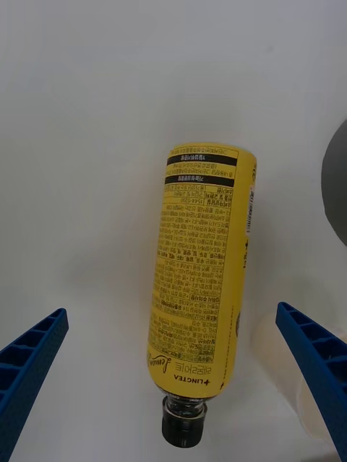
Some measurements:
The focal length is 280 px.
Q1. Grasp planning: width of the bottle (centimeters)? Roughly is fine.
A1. around 6 centimetres

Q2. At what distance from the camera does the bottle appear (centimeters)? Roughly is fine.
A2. around 17 centimetres

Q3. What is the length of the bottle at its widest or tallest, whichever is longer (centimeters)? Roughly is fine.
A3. around 20 centimetres

